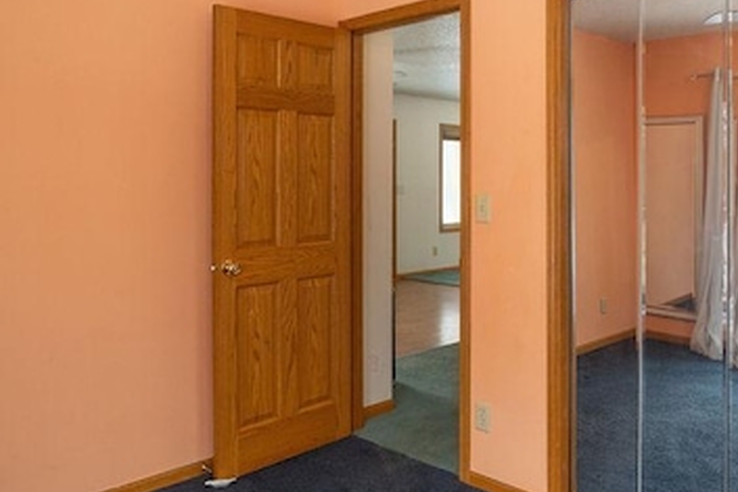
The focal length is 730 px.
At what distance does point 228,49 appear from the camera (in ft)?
10.8

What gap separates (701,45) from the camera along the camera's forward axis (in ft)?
8.26

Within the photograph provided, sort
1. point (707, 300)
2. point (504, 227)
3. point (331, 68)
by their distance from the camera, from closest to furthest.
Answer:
point (707, 300), point (504, 227), point (331, 68)

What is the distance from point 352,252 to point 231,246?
0.82 metres

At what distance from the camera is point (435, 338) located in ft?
21.1

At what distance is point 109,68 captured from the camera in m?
3.14

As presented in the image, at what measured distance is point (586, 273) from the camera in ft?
9.54

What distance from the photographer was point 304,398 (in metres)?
3.64

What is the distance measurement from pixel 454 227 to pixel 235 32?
8274mm

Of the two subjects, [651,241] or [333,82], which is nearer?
[651,241]

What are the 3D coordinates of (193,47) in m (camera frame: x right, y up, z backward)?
(-0.77, 0.87, -3.40)

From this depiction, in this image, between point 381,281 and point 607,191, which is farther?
point 381,281

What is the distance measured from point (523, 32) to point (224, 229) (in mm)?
1513

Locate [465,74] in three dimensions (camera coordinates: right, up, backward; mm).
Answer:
(426, 744, -3246)

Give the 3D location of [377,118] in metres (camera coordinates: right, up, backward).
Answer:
(0.05, 0.71, -4.17)

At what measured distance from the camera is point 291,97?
354 cm

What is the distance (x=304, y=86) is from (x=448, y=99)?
728 centimetres

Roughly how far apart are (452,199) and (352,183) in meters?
7.58

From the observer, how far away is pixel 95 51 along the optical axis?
10.2ft

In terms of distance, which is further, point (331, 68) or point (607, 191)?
point (331, 68)

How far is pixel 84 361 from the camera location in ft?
10.1

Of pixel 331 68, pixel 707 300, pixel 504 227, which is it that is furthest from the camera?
pixel 331 68

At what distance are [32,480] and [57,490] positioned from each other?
0.12 meters
